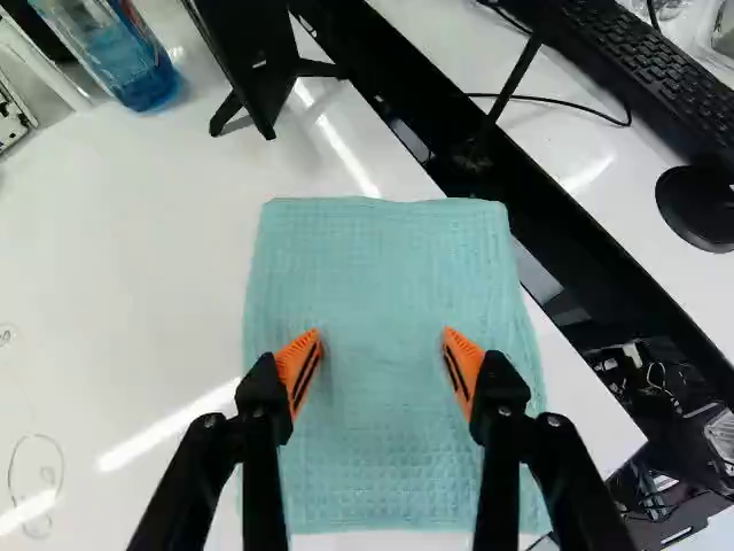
Let me know the depth of the spot at pixel (290, 493).
A. 292 millimetres B. 174 millimetres C. 103 millimetres D. 489 millimetres
Answer:
B
does the spot at pixel (147, 30) sit closer to the lens than the spot at pixel (578, 489) does
A. No B. Yes
Answer:
A
The spot at pixel (216, 344) and the spot at pixel (289, 114): which one is nearer to the camera?
A. the spot at pixel (289, 114) B. the spot at pixel (216, 344)
Answer:
B
is the spot at pixel (328, 486) closer than 100 millimetres to the camera
A. No B. Yes
Answer:
A
depth from camera for the spot at pixel (579, 15)
A. 133 millimetres B. 287 millimetres C. 61 millimetres D. 621 millimetres
Answer:
B
Find the distance between the spot at pixel (579, 15) and the spot at pixel (147, 30).
A. 834 millimetres B. 447 millimetres C. 240 millimetres
Answer:
B
